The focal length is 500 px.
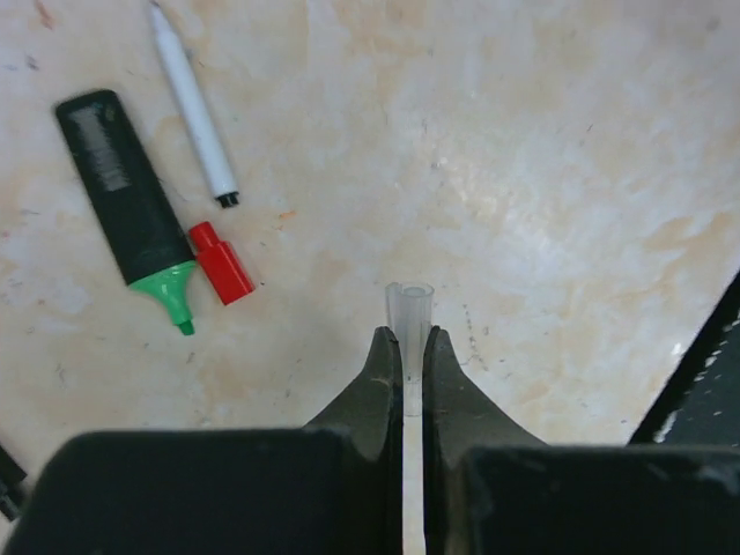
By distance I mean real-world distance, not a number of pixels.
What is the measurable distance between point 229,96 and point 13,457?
0.553ft

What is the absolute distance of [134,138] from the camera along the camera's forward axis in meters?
0.202

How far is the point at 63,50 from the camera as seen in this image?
0.675ft

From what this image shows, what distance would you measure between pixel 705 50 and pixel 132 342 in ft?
0.972

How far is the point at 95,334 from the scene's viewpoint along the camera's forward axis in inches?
8.32

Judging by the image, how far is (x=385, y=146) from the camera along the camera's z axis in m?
0.218

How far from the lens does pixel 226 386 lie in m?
0.217

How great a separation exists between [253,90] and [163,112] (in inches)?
1.45

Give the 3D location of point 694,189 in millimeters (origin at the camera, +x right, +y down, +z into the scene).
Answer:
(160, -44, 231)

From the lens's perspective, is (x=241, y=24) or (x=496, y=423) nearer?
(x=496, y=423)

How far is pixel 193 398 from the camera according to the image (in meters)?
0.216

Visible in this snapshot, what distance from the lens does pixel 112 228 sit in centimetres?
19.6

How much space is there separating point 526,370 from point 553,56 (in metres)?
0.146

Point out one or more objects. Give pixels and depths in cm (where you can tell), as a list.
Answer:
- red cap [221, 263]: 20.3 cm
- small clear pen cap [411, 310]
- white pen [193, 104]: 20.3 cm

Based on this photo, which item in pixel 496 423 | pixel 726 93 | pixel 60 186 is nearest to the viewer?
pixel 496 423

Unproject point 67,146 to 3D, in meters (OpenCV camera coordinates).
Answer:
(-0.113, -0.049, 0.197)

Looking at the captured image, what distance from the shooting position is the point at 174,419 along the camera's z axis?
21.5cm

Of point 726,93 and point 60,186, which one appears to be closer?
point 60,186
